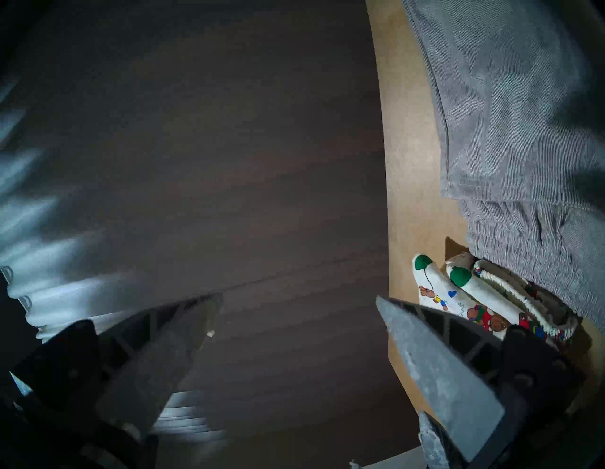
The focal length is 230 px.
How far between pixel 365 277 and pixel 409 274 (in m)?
0.76

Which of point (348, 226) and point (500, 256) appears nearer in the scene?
point (500, 256)

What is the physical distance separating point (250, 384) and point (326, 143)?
1.54 m

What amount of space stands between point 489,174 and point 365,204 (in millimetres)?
818

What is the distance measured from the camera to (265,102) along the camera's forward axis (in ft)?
2.54

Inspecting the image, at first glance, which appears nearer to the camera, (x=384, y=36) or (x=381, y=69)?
(x=384, y=36)

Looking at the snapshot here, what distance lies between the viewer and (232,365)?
4.407 feet

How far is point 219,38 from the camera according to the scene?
0.66 metres

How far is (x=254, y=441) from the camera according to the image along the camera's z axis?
1791 mm

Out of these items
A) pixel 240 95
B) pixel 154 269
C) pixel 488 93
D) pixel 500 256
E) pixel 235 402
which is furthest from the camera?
pixel 235 402

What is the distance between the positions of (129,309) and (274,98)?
48.16 inches

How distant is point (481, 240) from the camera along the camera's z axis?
0.23m

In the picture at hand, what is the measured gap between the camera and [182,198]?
34.73 inches

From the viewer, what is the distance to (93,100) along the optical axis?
0.67 metres

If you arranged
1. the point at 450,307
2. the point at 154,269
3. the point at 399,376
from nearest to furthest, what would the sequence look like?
the point at 450,307
the point at 399,376
the point at 154,269

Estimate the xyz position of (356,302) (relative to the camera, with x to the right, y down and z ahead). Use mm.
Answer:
(317, 385, 1250)

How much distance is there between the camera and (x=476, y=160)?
209mm

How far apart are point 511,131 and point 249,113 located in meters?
0.79

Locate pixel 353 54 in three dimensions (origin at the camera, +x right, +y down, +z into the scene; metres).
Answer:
(0.194, -0.633, 0.742)

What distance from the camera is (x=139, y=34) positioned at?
60.2cm

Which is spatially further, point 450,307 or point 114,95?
point 114,95

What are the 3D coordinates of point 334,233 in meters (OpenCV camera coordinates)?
(0.161, 0.003, 1.049)

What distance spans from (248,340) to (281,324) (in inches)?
8.63
